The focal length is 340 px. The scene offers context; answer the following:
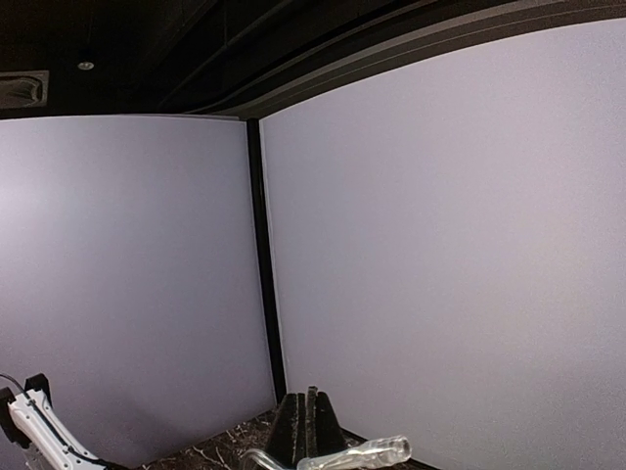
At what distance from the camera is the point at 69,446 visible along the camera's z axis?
0.297 m

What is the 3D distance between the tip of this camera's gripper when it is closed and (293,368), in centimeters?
101.5

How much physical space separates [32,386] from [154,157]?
632mm

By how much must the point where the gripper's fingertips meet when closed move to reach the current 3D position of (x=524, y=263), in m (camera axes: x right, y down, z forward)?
(0.391, -0.002, 0.411)

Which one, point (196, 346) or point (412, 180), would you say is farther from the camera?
point (196, 346)

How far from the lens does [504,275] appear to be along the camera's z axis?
53.6 cm

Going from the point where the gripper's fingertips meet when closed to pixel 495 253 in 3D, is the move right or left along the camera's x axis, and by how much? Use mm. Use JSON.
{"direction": "right", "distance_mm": 350}

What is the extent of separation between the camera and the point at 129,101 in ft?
10.827

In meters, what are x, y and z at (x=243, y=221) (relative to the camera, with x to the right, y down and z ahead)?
(-0.184, -0.042, 1.006)

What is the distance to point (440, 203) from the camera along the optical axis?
618mm

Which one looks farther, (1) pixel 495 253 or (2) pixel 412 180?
(2) pixel 412 180

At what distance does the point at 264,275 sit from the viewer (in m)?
1.044

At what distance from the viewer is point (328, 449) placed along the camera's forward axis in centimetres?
6.3

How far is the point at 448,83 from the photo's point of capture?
564mm

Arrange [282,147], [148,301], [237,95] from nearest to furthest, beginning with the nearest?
1. [148,301]
2. [282,147]
3. [237,95]

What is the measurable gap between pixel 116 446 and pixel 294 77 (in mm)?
2973

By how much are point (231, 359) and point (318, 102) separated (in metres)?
0.786

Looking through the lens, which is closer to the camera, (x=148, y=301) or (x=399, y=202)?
(x=399, y=202)

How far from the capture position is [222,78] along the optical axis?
11.286ft

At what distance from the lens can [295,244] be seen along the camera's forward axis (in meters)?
0.951

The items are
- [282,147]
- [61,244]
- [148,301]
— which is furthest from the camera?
[282,147]

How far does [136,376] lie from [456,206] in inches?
34.18

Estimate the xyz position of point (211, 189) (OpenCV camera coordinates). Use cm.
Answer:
(-26.4, -13.2, 93.2)

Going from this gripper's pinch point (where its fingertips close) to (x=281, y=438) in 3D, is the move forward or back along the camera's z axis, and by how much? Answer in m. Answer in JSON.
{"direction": "back", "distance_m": 0.026}

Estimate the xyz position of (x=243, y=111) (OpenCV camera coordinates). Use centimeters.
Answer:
(-66.5, -135.9, 345.8)

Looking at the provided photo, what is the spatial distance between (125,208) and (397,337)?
72.9 centimetres

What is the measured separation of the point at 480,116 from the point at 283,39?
8.774 feet
